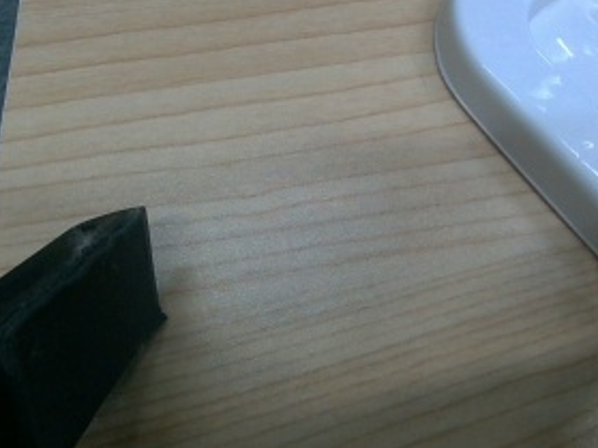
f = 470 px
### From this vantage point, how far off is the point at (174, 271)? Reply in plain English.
The point at (174, 271) sits 0.106 metres from the camera.

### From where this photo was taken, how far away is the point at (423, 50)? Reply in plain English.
Relative to the camera, the point at (423, 50) sits at a depth of 0.125 metres.

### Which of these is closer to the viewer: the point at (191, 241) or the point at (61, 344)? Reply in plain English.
When the point at (191, 241) and the point at (61, 344) are compared by distance to the camera, the closer is the point at (61, 344).

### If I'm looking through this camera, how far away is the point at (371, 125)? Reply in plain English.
The camera sees the point at (371, 125) at a depth of 0.117 metres.

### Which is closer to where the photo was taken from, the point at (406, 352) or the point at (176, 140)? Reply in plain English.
Between the point at (406, 352) and the point at (176, 140), the lens is nearest to the point at (406, 352).

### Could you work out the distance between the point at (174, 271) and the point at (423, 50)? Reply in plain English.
The distance separating the point at (174, 271) and the point at (423, 50) is roughly 0.087 metres.

